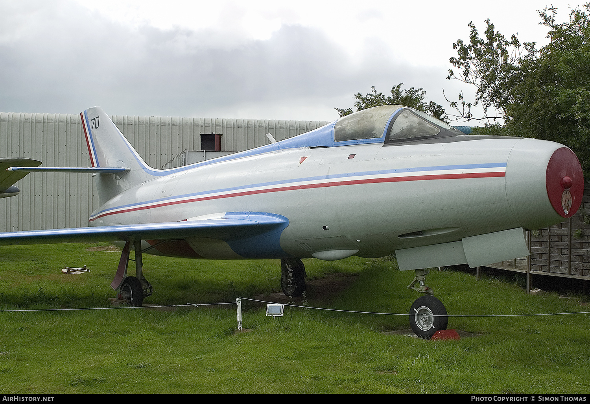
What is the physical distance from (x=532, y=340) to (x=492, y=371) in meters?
1.69

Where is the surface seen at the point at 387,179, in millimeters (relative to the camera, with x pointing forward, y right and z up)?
(5797, 1178, 284)

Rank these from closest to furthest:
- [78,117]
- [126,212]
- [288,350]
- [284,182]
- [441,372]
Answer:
[441,372], [288,350], [284,182], [126,212], [78,117]

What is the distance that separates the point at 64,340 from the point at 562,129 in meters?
9.32

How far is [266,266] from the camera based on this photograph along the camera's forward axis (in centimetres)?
1288

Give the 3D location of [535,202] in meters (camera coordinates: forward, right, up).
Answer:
(4.91, 2.60, -0.01)

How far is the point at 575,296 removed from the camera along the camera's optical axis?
9.12 meters

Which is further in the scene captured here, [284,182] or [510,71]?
[510,71]

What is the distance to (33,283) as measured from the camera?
9.65 m

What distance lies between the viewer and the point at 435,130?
611 cm

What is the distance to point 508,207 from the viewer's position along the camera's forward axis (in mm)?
5039

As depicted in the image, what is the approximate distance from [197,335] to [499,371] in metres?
3.63

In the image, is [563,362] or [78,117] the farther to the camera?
[78,117]

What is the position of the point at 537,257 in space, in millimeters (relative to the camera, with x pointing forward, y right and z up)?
(9641, 5159, -1182)

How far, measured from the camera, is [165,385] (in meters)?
4.10

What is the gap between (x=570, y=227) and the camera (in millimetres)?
8914

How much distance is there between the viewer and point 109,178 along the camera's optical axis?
11383mm

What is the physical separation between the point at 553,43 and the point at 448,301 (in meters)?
6.54

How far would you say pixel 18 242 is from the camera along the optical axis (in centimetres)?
762

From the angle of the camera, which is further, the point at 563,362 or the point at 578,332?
the point at 578,332

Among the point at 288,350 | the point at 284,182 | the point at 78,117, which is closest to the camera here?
the point at 288,350

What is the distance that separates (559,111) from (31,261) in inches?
536

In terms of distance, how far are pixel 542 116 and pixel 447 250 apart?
5.02m
